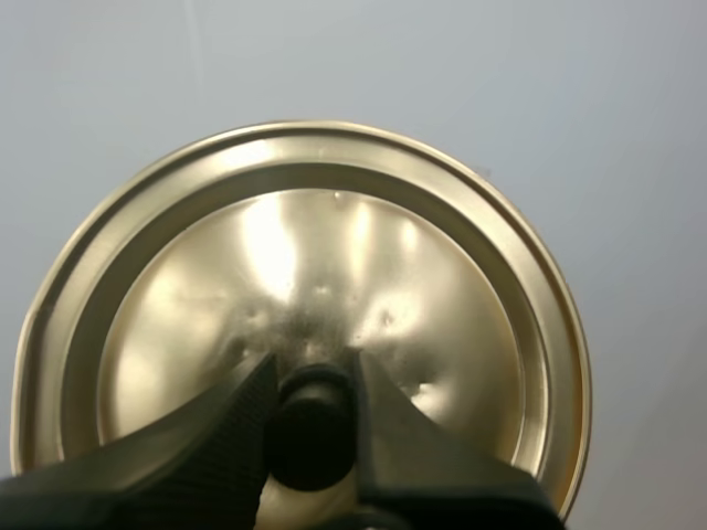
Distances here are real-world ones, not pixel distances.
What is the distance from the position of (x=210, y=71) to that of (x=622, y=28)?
281 millimetres

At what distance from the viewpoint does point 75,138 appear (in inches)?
11.13

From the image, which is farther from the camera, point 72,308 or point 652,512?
point 652,512

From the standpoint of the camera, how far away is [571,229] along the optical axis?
0.33 meters

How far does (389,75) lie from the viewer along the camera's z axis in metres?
0.29

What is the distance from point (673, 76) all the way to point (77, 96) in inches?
16.06

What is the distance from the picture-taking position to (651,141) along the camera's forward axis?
12.28 inches

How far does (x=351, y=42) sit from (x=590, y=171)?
0.630 feet

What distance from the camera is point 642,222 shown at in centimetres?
33.5

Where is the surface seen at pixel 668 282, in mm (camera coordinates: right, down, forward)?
(262, 16, 363)

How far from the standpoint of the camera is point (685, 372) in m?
0.41

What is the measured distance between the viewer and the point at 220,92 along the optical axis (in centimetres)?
28.8

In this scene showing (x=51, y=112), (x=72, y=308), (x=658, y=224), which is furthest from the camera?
(x=658, y=224)

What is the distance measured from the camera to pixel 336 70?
0.29m

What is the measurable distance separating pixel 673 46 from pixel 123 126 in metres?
0.38

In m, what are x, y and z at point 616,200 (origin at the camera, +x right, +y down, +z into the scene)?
(0.192, -0.048, 0.320)

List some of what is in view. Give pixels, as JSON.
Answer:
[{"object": "lid", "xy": [298, 298]}]

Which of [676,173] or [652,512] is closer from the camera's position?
[676,173]
